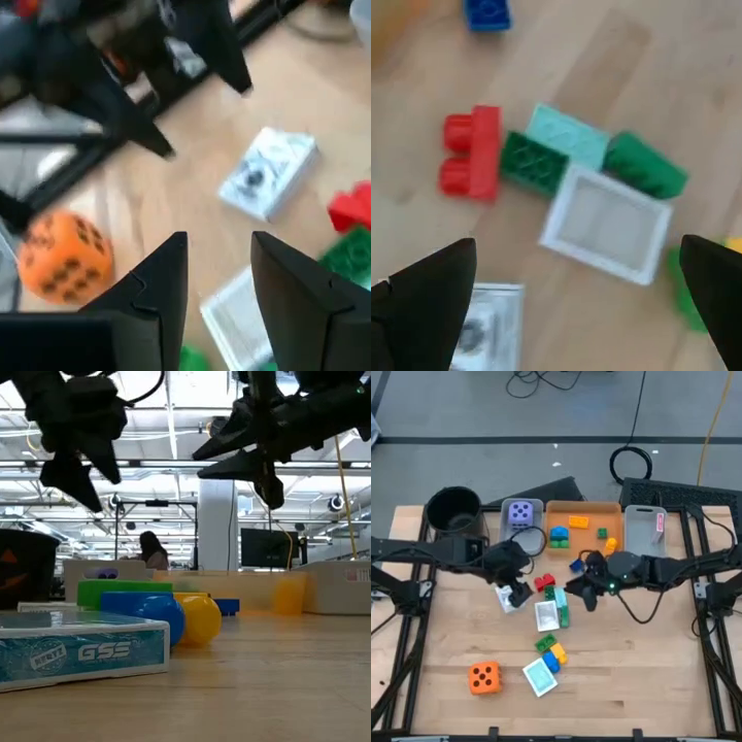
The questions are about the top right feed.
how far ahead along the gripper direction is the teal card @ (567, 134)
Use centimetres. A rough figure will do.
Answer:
16 cm
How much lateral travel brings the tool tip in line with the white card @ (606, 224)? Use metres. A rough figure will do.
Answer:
right by 0.03 m
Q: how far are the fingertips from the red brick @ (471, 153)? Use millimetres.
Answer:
130 mm
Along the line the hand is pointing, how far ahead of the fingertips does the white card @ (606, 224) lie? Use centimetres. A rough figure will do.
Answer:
13 cm
